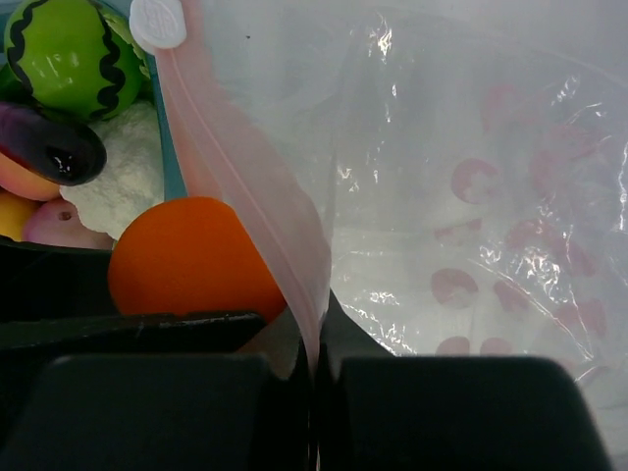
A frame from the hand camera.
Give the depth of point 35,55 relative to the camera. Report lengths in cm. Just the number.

23.9

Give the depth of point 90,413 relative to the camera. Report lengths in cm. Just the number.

3.1

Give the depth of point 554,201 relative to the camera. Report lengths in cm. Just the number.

27.9

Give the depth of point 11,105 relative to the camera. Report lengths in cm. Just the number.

25.9

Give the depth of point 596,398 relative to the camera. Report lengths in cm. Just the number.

28.9

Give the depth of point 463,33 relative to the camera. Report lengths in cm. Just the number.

28.1

